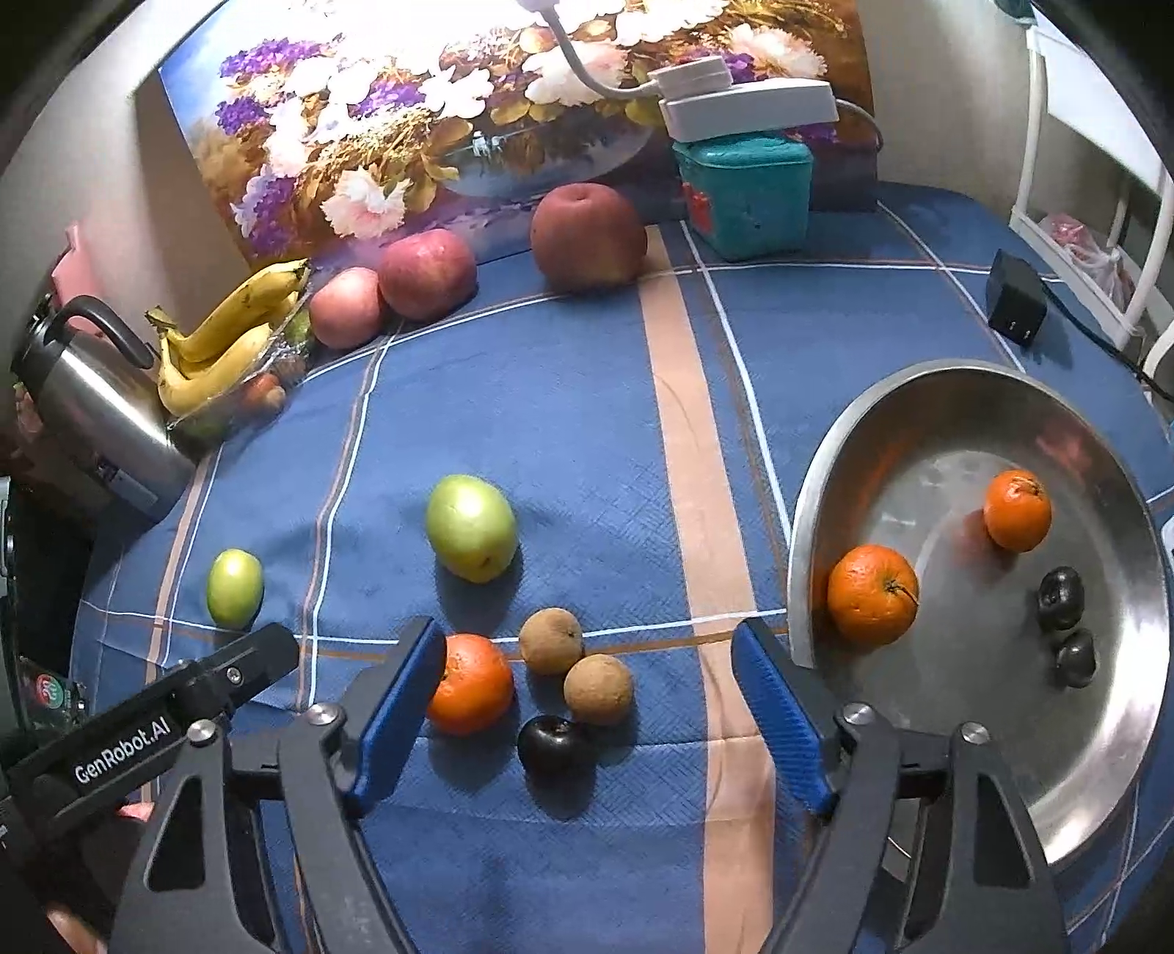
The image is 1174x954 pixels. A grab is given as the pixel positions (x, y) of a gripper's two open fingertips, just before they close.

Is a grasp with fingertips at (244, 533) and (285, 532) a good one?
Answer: No

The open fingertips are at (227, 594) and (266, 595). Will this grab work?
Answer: Yes

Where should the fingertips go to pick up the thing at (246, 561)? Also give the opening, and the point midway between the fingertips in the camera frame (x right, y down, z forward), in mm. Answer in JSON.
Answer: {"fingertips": [[217, 634], [274, 554]], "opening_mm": 75, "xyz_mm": [-216, 58, 221]}

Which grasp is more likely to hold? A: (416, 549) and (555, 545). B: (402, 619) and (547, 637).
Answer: A

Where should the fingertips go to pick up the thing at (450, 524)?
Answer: [[437, 586], [528, 488]]

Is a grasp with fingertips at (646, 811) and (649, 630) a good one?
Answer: No

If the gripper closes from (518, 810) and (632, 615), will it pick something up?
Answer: Yes

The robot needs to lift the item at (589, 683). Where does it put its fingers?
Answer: [[537, 680], [626, 763]]

